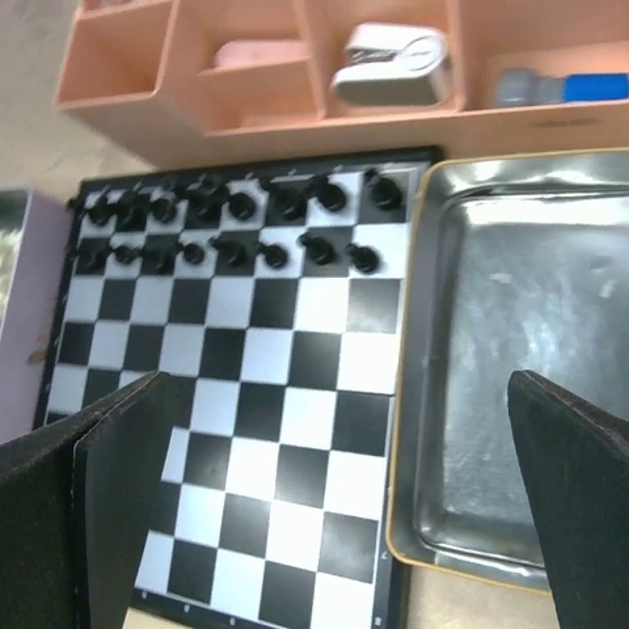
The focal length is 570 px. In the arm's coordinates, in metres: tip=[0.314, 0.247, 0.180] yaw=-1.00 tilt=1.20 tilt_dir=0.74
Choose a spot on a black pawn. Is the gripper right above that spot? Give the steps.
Black pawn: at (364, 256)
Where the gripper would land: (474, 429)
Error right in the picture ≈ -0.049 m
Error up in the picture ≈ 0.094 m
Picture right, in the arm's axes = (cos(yaw), sin(yaw)) = (cos(-1.00), sin(-1.00)) = (0.540, -0.841)
Picture up, in the arm's axes = (-sin(yaw), cos(yaw)) = (0.841, 0.540)
Move = error right · picture right + error up · picture up = -0.049 · (0.540, -0.841) + 0.094 · (0.841, 0.540) = (0.053, 0.092) m
Goal = tip + move = (0.314, 0.247) + (0.053, 0.092) = (0.367, 0.339) m
Length of the move = √(0.053² + 0.092²) = 0.106 m
Lined up (within 0.02 m)? 0.106 ≥ 0.02, so no
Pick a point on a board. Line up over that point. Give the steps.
Board: at (275, 340)
Where the gripper would land: (474, 429)
Error right in the picture ≈ -0.109 m
Error up in the picture ≈ 0.054 m
Picture right, in the arm's axes = (cos(yaw), sin(yaw)) = (cos(-1.00), sin(-1.00)) = (0.540, -0.841)
Picture up, in the arm's axes = (-sin(yaw), cos(yaw)) = (0.841, 0.540)
Move = error right · picture right + error up · picture up = -0.109 · (0.540, -0.841) + 0.054 · (0.841, 0.540) = (-0.013, 0.121) m
Goal = tip + move = (0.314, 0.247) + (-0.013, 0.121) = (0.301, 0.368) m
Length of the move = √((-0.013)² + 0.121²) = 0.122 m
Lined up before moving (within 0.02 m)? 0.122 ≥ 0.02, so no
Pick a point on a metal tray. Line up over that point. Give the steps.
Metal tray: at (549, 269)
Where the gripper would land: (474, 429)
Error right in the picture ≈ 0.044 m
Error up in the picture ≈ 0.080 m
Picture right, in the arm's axes = (cos(yaw), sin(yaw)) = (cos(-1.00), sin(-1.00)) = (0.540, -0.841)
Picture up, in the arm's axes = (-sin(yaw), cos(yaw)) = (0.841, 0.540)
Move = error right · picture right + error up · picture up = 0.044 · (0.540, -0.841) + 0.080 · (0.841, 0.540) = (0.091, 0.006) m
Goal = tip + move = (0.314, 0.247) + (0.091, 0.006) = (0.405, 0.253) m
Length of the move = √(0.091² + 0.006²) = 0.091 m
Lined up before moving (within 0.02 m)? 0.091 ≥ 0.02, so no
